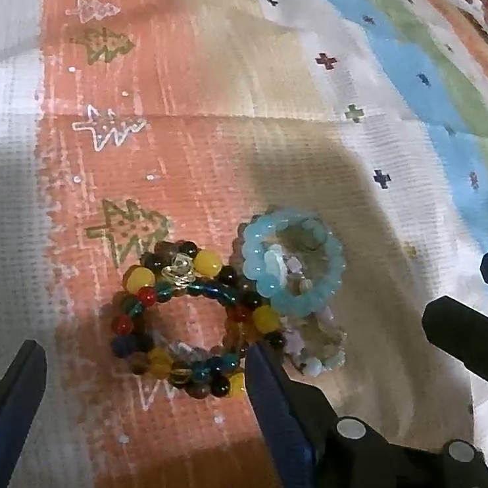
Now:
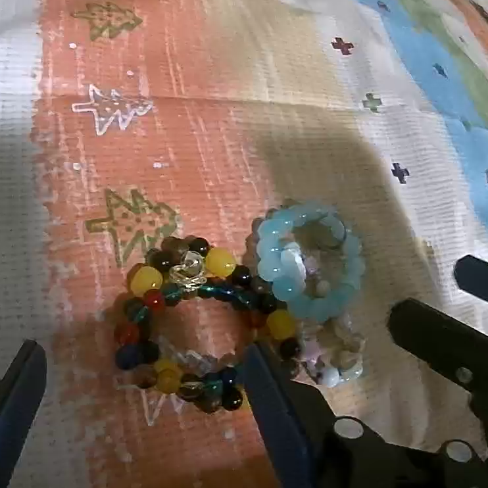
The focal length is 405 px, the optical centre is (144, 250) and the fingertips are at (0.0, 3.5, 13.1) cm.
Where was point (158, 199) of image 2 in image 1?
[151, 208]
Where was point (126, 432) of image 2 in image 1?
[123, 416]
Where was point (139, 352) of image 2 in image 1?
[134, 342]
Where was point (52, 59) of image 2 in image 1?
[54, 82]
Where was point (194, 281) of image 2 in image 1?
[183, 279]
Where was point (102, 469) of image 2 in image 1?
[101, 449]
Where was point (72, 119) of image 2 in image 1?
[72, 137]
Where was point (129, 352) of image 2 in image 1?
[125, 342]
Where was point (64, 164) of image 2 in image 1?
[65, 177]
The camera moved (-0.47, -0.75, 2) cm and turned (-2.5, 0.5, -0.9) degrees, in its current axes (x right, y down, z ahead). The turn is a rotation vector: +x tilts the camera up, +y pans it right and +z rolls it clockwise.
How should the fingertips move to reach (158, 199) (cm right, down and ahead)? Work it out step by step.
Same point in image 1: (151, 208)
Lens distortion: small
With the camera's turn undone = (151, 208) rotated by (2.5, -0.5, 0.9) degrees = (148, 190)
Disparity in x = 148 - 158 = -10 px
Pixels from centre = 148 - 144 = 4 px
Depth = (focal length * move right - pixels from centre * move ahead) / disparity = (405 * (-0.47) - 4 * 2) / (-10) = (-190.35 - 8) / (-10) = -198.35 / (-10) = 19.8 cm
Right of the camera = (x - centre x) * depth / focal length = (158 - 144) * 19.8 / 405 = 0.7 cm
Down from the camera = (y - centre y) * depth / focal length = (199 - 250) * 19.8 / 405 = -2.5 cm
From the fingertips = (right, down, depth) - fingertips = (0.7, -2.5, 19.8) - (0.0, 3.5, 13.1) = (0.7, -6.0, 6.7) cm
Between the fingers? no
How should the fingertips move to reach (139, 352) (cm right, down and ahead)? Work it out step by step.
Same point in image 1: (134, 342)
Lens distortion: small
With the camera's turn undone = (134, 342) rotated by (2.5, -0.5, 0.9) degrees = (129, 323)
Disparity in y = 323 - 352 = -29 px
Pixels from centre = 323 - 250 = 73 px
Depth = (focal length * move down - pixels from centre * move ahead) / disparity = (405 * (-0.75) - 73 * 2) / (-29) = (-303.75 - 146) / (-29) = -449.75 / (-29) = 15.5 cm
Right of the camera = (x - centre x) * depth / focal length = (139 - 144) * 15.5 / 405 = -0.2 cm
Down from the camera = (y - centre y) * depth / focal length = (352 - 250) * 15.5 / 405 = 3.9 cm
From the fingertips = (right, down, depth) - fingertips = (-0.2, 3.9, 15.5) - (0.0, 3.5, 13.1) = (-0.2, 0.4, 2.4) cm
Between the fingers? no
